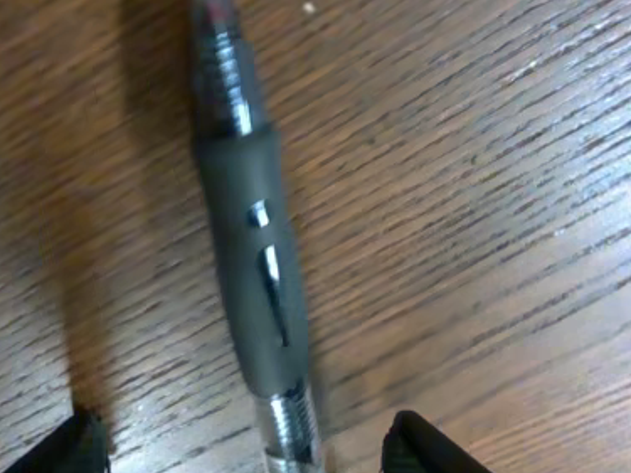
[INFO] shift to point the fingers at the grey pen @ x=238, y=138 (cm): left: 0.1, then up: 5.4
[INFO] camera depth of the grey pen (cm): 7.0
